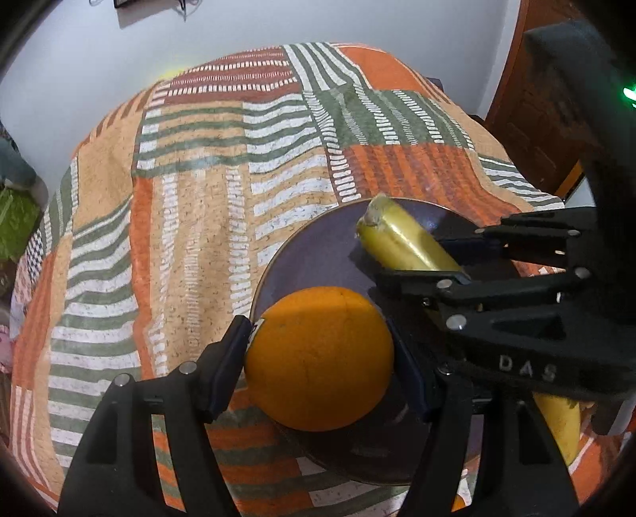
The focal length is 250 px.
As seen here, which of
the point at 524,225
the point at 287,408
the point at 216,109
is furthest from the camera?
the point at 216,109

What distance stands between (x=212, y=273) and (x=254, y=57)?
353 millimetres

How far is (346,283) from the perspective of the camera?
0.487 feet

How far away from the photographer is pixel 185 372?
0.066 meters

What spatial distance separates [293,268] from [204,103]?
9.05 inches

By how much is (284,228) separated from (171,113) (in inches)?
7.64

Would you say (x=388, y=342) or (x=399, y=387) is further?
(x=399, y=387)

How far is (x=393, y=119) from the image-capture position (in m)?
0.242

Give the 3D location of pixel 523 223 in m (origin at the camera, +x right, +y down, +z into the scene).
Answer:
(0.125, -0.020, 0.110)

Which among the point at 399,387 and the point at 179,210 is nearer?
the point at 399,387

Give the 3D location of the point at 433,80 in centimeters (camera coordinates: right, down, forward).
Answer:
(58.5, -89.7, 91.2)

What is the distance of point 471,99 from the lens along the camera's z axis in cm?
132.5

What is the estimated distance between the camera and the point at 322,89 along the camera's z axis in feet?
0.856

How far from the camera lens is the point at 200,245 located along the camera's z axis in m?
0.162

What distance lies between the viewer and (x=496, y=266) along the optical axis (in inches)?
5.82

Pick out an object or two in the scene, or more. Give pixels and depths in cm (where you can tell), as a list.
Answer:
- patchwork bedspread (207,207): 18.7 cm
- round orange fruit (318,358): 8.0 cm
- brown wooden door (545,115)
- round dark purple plate (318,255): 15.4 cm
- plain pale wall (99,60)

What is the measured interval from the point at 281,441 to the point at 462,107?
211.3cm

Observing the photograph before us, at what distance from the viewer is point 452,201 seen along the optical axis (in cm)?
21.1
